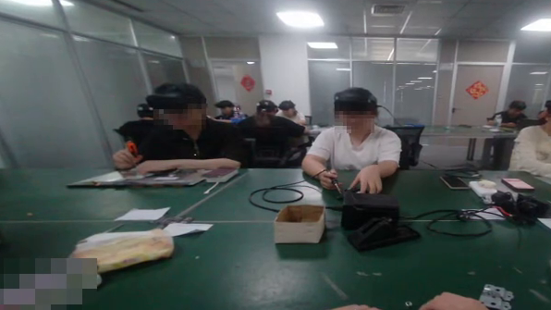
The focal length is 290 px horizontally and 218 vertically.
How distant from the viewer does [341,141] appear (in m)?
1.366

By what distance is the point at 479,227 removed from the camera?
60.8 cm

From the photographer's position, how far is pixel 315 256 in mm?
587

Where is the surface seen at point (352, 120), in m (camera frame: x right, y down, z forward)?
(0.320, -0.199, 1.232)

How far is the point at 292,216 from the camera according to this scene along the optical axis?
758mm

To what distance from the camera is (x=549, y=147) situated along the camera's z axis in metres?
1.136

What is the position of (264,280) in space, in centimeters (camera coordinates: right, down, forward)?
(-1.9, 29.1, 52.9)

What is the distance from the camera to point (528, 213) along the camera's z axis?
60.8cm

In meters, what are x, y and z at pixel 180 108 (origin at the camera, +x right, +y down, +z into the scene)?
(-0.392, -0.272, 1.585)

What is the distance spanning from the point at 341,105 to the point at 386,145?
30.5 centimetres

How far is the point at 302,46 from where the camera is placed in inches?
235.19

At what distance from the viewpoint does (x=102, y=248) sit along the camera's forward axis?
64.6 cm

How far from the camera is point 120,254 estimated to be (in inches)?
24.90

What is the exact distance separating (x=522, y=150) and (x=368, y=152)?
82.2cm
